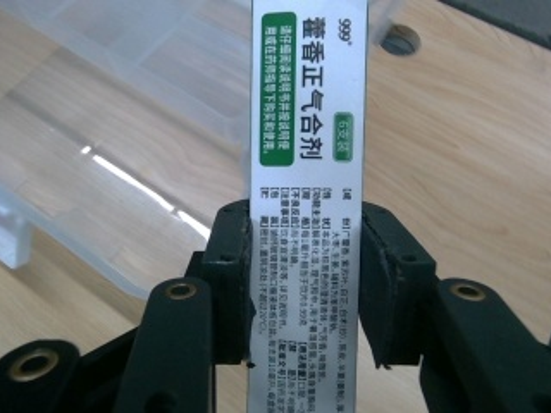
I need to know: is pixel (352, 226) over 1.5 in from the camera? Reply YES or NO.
YES

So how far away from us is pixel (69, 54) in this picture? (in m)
0.410 m

